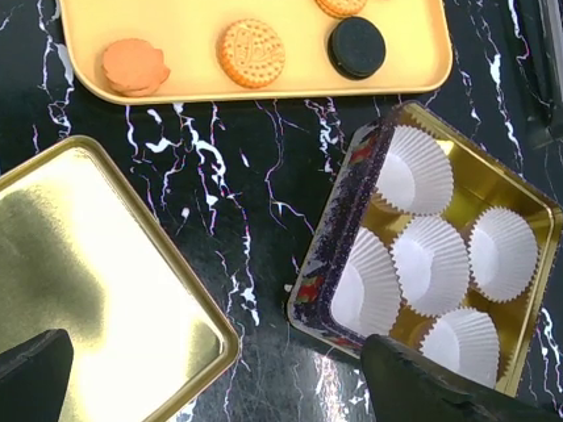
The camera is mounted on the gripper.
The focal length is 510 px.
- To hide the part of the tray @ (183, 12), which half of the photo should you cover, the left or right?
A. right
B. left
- B
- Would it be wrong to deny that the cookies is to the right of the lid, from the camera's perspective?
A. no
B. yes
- B
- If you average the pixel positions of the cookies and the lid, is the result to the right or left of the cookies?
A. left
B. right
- A
